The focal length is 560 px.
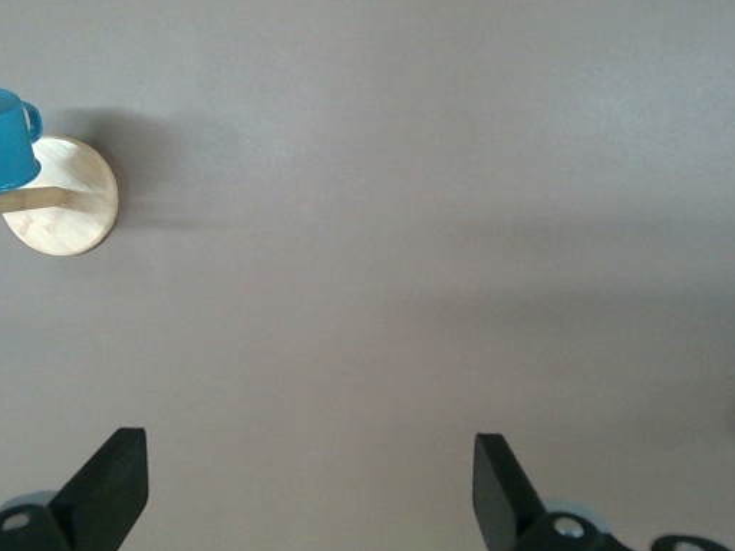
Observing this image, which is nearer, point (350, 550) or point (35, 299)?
point (35, 299)

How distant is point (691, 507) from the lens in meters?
0.668

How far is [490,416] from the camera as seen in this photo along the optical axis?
25.41 inches

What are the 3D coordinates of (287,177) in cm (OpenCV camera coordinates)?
(-8.6, -10.6, 59.1)

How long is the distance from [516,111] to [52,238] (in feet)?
1.694

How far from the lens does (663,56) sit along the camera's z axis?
569mm

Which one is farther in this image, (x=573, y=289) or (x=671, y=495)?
(x=671, y=495)

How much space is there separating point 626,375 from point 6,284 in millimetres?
708

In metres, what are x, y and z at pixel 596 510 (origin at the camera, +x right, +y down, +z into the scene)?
(0.267, 0.274, 0.668)

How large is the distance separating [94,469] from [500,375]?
0.556 meters

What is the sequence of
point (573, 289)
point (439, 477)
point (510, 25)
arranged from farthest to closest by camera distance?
1. point (439, 477)
2. point (573, 289)
3. point (510, 25)

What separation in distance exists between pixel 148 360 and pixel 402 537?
0.366 metres

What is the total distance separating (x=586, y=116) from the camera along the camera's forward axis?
0.581 m

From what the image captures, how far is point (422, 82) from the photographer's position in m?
0.573

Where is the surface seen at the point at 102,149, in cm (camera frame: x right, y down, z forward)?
(-28.7, -13.6, 58.5)

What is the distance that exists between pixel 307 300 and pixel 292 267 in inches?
1.61

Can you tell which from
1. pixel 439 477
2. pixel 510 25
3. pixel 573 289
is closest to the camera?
pixel 510 25

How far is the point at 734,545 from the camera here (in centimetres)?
67.8

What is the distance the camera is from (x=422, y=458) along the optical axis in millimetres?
655

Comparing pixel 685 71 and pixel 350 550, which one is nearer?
pixel 685 71

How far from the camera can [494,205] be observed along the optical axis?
23.56 inches

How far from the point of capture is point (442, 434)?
2.130 ft

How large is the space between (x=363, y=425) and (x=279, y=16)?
1.498 feet
